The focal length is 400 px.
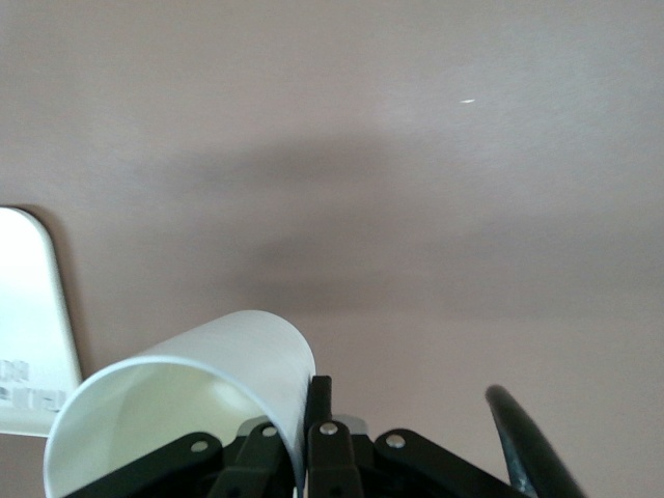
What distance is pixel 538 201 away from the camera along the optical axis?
0.264 m

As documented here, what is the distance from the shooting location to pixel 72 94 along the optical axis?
0.300 m

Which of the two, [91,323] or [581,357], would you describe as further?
[91,323]

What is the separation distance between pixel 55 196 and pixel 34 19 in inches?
5.09

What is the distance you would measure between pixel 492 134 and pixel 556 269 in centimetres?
10.2

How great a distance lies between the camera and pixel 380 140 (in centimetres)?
27.2

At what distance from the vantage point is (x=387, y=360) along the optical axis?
311 mm

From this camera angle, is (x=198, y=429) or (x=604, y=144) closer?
(x=198, y=429)

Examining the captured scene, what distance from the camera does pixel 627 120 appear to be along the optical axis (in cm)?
24.4

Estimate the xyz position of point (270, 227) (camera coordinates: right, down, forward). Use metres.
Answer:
(-0.048, -0.017, 0.301)

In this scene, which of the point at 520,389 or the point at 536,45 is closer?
the point at 536,45

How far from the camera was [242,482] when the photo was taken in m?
0.088

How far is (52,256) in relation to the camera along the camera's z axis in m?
0.338

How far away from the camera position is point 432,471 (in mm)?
97

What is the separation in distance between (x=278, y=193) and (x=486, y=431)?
9.56 inches

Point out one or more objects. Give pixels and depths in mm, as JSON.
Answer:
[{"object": "tray", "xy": [32, 311], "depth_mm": 357}]

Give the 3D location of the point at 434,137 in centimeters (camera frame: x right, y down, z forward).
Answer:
(6.6, -7.5, 26.5)

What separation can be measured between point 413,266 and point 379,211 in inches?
1.84
